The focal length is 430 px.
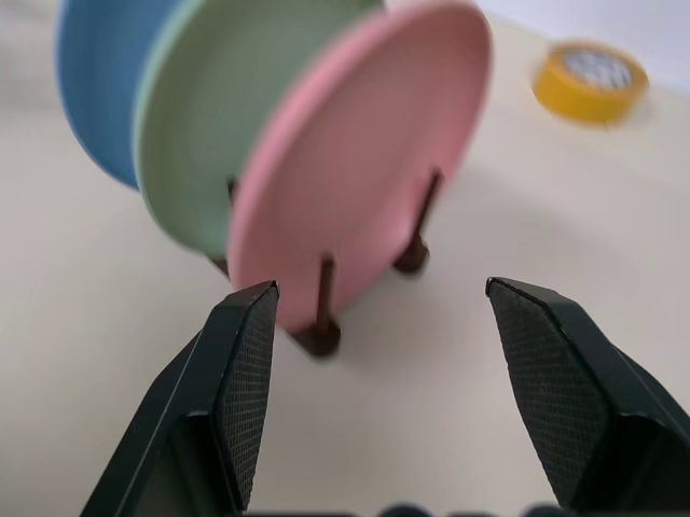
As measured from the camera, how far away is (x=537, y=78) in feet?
1.523

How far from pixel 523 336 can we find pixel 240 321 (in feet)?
0.185

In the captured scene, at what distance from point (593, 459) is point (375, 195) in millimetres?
195

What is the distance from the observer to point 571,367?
0.068 metres

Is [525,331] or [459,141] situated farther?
[459,141]

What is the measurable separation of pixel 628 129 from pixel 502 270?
272 millimetres

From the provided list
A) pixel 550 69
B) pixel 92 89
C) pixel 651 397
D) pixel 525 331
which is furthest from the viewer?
pixel 550 69

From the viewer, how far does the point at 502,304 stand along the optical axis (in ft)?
0.322

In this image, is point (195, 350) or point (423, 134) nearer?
point (195, 350)

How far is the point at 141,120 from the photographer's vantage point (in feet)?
0.551

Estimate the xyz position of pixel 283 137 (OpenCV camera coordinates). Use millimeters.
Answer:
(-18, -38, 133)

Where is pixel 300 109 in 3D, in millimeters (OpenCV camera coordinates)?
(-12, -46, 132)

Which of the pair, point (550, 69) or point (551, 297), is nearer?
point (551, 297)

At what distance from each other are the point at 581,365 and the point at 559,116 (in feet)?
1.512

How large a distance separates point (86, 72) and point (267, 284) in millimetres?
198

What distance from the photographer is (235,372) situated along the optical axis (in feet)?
0.222

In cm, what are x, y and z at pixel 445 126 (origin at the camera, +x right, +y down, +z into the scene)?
(6.3, -7.8, 25.2)

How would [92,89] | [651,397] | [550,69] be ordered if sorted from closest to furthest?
[651,397], [92,89], [550,69]

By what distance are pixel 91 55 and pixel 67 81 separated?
0.060 ft

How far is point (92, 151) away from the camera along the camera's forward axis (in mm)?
237

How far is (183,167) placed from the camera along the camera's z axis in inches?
7.97

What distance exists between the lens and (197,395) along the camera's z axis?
62 mm

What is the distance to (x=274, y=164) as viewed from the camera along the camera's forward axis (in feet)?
0.446
